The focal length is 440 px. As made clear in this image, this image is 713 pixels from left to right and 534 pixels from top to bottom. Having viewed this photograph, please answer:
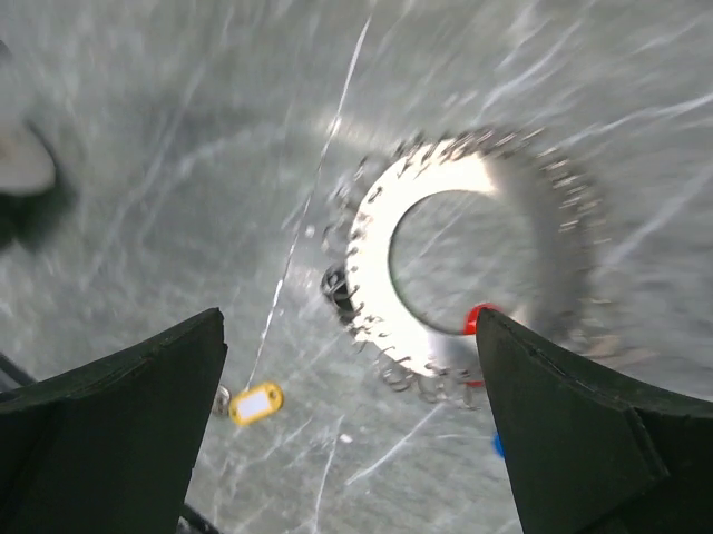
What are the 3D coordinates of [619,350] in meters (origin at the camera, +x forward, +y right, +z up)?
(0.228, 0.134, -0.045)

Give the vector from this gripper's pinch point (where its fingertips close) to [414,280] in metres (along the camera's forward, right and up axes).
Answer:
(0.121, 0.036, 0.009)

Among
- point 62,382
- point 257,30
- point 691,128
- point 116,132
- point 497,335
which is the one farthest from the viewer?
point 116,132

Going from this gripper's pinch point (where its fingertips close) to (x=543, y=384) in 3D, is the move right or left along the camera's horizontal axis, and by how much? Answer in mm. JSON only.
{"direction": "right", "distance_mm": 44}

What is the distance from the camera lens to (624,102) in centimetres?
22.0

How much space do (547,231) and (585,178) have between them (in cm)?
3.3

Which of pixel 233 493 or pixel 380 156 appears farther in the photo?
pixel 233 493

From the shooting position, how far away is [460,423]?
0.866 feet

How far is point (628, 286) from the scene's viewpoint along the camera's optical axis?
0.737ft

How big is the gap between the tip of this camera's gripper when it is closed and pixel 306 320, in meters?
0.158

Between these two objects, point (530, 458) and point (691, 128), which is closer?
point (530, 458)

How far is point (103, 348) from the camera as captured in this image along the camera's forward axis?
0.389 metres

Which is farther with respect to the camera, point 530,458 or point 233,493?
point 233,493

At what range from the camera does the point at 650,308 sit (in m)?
0.222

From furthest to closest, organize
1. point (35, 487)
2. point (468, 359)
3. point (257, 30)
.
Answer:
point (257, 30) → point (468, 359) → point (35, 487)

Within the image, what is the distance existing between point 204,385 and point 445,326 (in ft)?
0.542

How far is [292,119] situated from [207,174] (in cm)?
8.2

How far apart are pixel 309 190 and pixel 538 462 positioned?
0.232 m

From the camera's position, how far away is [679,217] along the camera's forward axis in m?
0.214

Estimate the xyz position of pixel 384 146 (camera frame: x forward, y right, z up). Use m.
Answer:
(0.272, 0.012, 0.074)

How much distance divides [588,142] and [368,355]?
17.8 cm

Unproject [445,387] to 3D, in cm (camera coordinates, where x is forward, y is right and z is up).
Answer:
(26.7, 4.9, -7.5)

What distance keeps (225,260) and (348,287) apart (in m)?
0.102

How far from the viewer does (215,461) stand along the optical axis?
345 millimetres

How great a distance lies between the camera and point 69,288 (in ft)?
1.317

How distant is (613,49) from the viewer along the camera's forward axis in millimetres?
220

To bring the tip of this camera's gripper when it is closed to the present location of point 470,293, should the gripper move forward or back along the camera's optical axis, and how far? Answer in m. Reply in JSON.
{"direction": "forward", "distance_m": 0.108}
